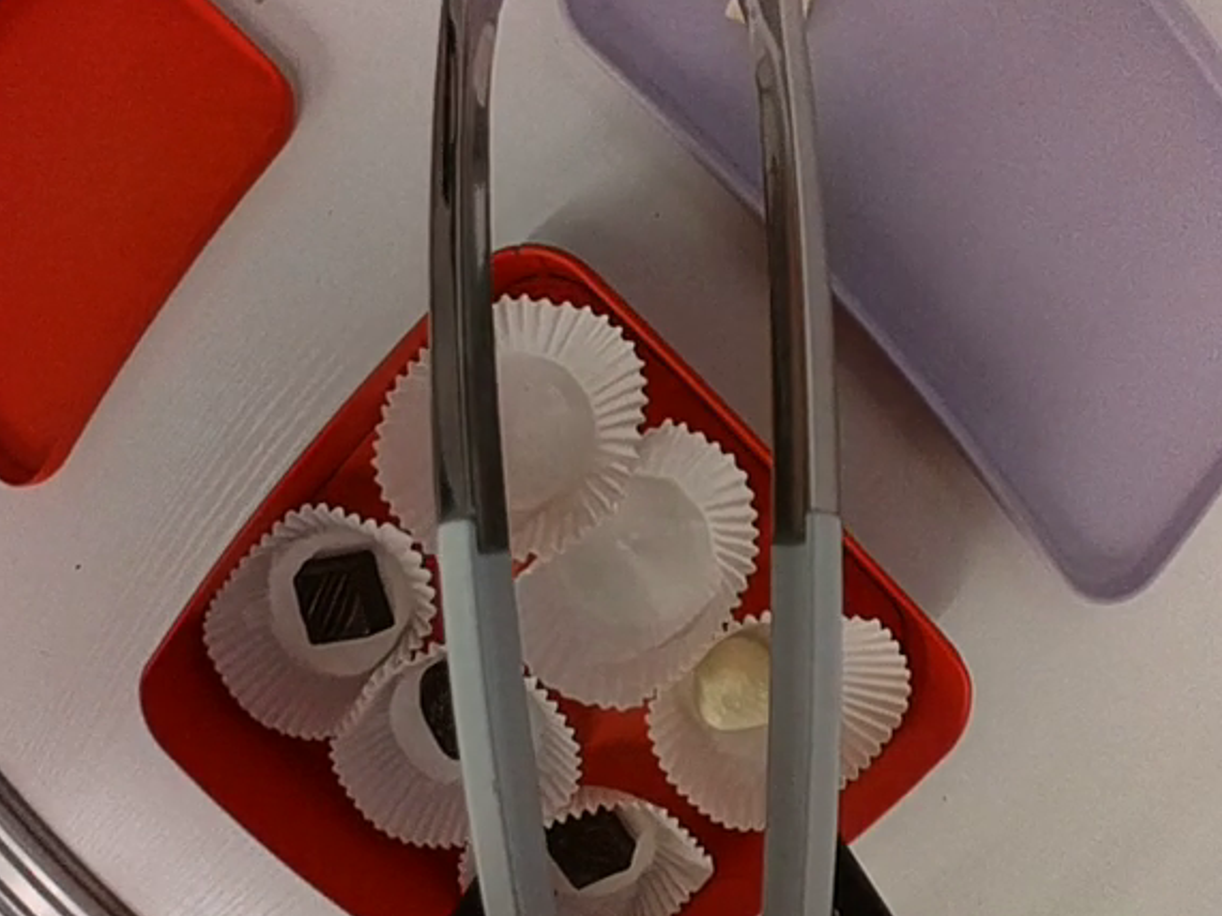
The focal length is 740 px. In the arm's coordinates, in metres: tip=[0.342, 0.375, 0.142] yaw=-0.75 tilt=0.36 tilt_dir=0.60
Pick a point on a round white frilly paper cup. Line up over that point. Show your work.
Round white frilly paper cup: at (619, 914)
Spot straight below the gripper: (626, 606)
Error right in the picture ≈ -0.007 m
Error up in the picture ≈ -0.114 m
Picture right, in the arm's axes = (cos(yaw), sin(yaw)) = (cos(-0.75), sin(-0.75)) = (0.732, -0.682)
Picture up, in the arm's axes = (-sin(yaw), cos(yaw)) = (0.682, 0.732)
Move = error right * picture right + error up * picture up = -0.007 * (0.732, -0.682) + (-0.114) * (0.682, 0.732) = (-0.083, -0.079) m
New position = tip + move = (0.342, 0.375) + (-0.083, -0.079) = (0.259, 0.296) m
Distance to move = sqrt((-0.083)^2 + (-0.079)^2) = 0.115 m
Already lined up (within 0.02 m)? 0.115 >= 0.02, so no
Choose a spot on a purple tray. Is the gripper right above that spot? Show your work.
Purple tray: at (1079, 240)
Spot straight below the gripper: (626, 606)
Error right in the picture ≈ 0.166 m
Error up in the picture ≈ 0.123 m
Picture right, in the arm's axes = (cos(yaw), sin(yaw)) = (cos(-0.75), sin(-0.75)) = (0.732, -0.682)
Picture up, in the arm's axes = (-sin(yaw), cos(yaw)) = (0.682, 0.732)
Move = error right * picture right + error up * picture up = 0.166 * (0.732, -0.682) + 0.123 * (0.682, 0.732) = (0.205, -0.023) m
New position = tip + move = (0.342, 0.375) + (0.205, -0.023) = (0.547, 0.352) m
Distance to move = sqrt(0.205^2 + (-0.023)^2) = 0.206 m
Lined up (within 0.02 m)? 0.206 >= 0.02, so no
